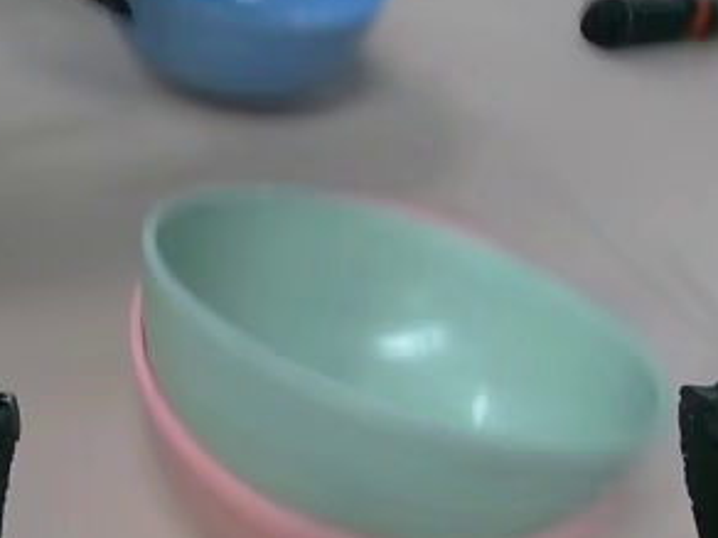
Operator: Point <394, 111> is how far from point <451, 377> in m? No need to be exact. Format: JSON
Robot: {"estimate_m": 0.20}
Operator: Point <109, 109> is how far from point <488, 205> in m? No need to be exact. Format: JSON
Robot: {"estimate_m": 0.17}
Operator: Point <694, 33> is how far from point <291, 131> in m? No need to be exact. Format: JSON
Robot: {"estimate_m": 0.33}
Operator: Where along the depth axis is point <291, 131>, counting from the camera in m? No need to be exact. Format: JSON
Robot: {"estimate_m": 0.43}
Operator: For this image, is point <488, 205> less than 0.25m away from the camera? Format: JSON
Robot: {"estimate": false}
